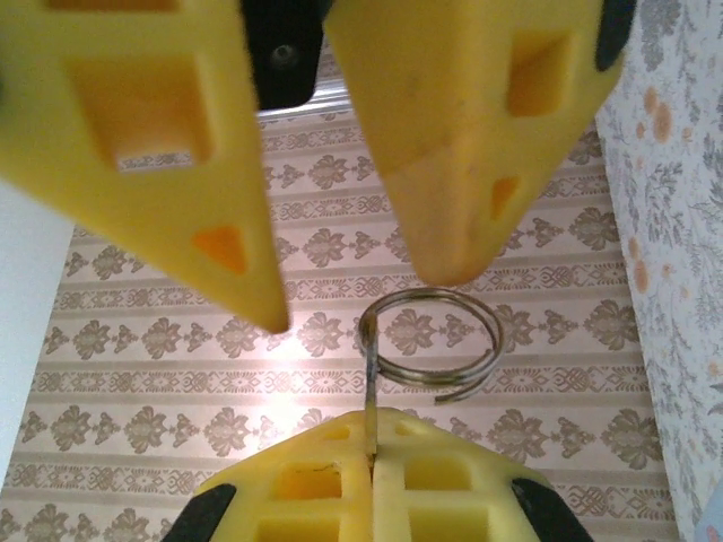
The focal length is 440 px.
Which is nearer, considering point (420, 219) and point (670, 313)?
point (420, 219)

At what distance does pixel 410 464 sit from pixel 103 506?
77.6 centimetres

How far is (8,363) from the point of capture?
738 millimetres

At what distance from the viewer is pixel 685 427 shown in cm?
44.8

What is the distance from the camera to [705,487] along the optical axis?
417 mm

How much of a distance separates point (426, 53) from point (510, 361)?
58.4 centimetres

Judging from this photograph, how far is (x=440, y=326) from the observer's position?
0.63 m

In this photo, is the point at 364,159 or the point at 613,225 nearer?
the point at 613,225

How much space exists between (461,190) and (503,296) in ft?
1.96

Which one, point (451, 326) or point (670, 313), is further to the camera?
point (451, 326)

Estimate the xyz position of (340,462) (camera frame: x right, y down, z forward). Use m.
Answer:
(-0.004, 0.031, 0.071)

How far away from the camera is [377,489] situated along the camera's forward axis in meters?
0.06

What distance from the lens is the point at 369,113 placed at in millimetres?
82

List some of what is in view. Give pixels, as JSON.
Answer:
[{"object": "wire ring", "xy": [435, 339]}, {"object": "key", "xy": [371, 390]}]

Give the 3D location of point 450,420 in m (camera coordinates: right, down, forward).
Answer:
(0.113, 0.198, 0.583)

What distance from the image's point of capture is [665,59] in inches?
17.54

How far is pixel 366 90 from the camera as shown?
0.267ft

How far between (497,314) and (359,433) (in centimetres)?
56.9
